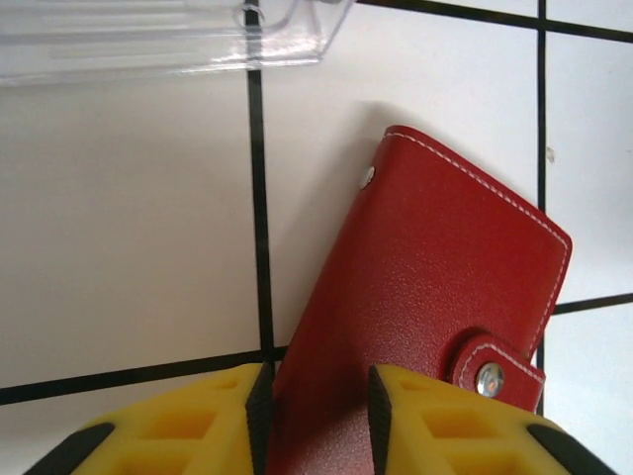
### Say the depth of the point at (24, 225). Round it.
0.09 m

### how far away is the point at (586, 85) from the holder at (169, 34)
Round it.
0.14 m

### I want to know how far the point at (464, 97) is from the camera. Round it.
0.12 m

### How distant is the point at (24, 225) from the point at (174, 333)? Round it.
0.04 m

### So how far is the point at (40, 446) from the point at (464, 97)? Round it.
0.15 m

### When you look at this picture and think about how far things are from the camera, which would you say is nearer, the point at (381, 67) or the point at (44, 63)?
The point at (44, 63)

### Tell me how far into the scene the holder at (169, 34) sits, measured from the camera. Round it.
0.10 m

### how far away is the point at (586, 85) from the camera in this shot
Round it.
0.14 m

